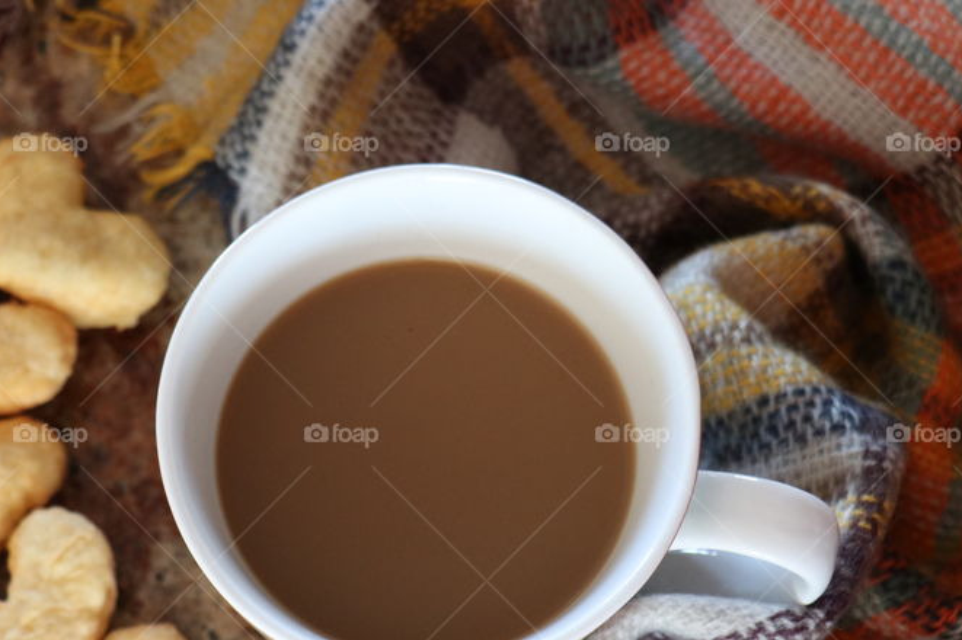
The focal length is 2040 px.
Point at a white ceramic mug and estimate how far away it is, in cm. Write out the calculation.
Location: (577, 287)
Edge pixels: (192, 298), (833, 549)
Size in pixels = √((833 − 192)² + (549 − 298)²) = 688 px
Real size ≈ 12.2 cm
Depth = focal length × real size / size in pixels = 2040 × 12.2 / 688 = 36.2 cm
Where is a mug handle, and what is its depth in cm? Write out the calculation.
Location: (761, 533)
Edge pixels: (692, 504), (836, 563)
Size in pixels = √((836 − 692)² + (563 − 504)²) = 156 px
Real size ≈ 2.7 cm
Depth = focal length × real size / size in pixels = 2040 × 2.7 / 156 = 35.3 cm
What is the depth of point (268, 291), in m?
0.38
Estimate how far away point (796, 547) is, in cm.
35.4
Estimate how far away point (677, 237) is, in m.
0.45
